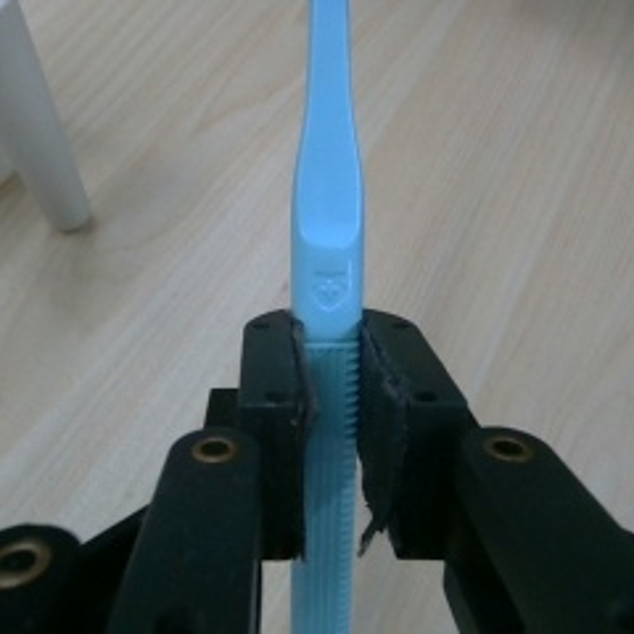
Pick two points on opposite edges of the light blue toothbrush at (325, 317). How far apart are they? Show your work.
True size ≈ 1.1 cm
Edge pixels: (297, 317), (360, 317)
Size in the image = 360 - 297 = 63 px
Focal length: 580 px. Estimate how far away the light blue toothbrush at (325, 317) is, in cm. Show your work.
Distance = focal length * true size / size in the image = 580 * 1.1 / 63 = 10.1 cm
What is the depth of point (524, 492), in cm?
6.2
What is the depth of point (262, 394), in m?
0.077
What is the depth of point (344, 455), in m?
0.101
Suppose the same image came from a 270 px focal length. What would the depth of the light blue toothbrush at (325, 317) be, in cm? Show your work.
Distance = focal length * true size / size in the image = 270 * 1.1 / 63 = 4.7 cm
